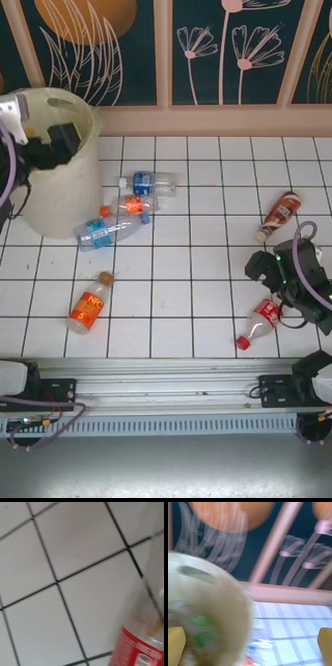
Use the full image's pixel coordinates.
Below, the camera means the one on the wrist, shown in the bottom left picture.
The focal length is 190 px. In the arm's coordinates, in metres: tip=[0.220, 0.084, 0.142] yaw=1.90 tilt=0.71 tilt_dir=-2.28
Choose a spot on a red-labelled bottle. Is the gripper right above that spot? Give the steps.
Red-labelled bottle: at (163, 610)
Going straight down, the gripper lands at: (127, 603)
Offset right in the image ≈ 0.036 m
Offset up in the image ≈ -0.007 m
Image right, in the arm's axes = (cos(yaw), sin(yaw)) = (cos(1.90), sin(1.90)) = (-0.323, 0.946)
Image up, in the arm's axes = (-sin(yaw), cos(yaw)) = (-0.946, -0.323)
Move = offset right × image right + offset up × image up = 0.036 × (-0.323, 0.946) + (-0.007) × (-0.946, -0.323) = (-0.005, 0.036) m
Target = tip + move = (0.220, 0.084) + (-0.005, 0.036) = (0.215, 0.120) m
Distance to move = √((-0.005)² + 0.036²) = 0.036 m
Lined up (within 0.02 m)? 0.036 ≥ 0.02, so no
